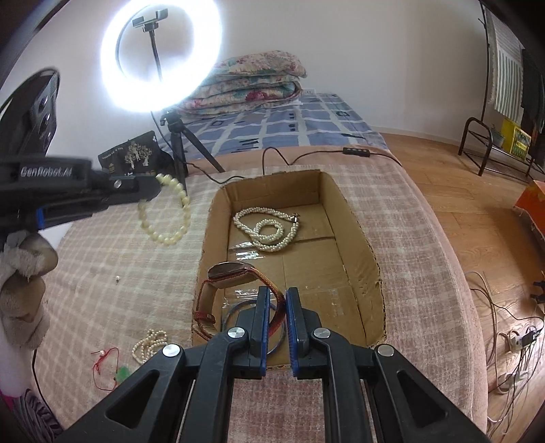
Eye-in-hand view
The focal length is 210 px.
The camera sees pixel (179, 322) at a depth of 23 cm.
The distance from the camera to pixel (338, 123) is 70 cm.
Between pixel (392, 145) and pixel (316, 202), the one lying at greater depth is pixel (392, 145).
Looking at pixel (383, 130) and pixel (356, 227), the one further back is pixel (383, 130).
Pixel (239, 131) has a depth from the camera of 73 cm.
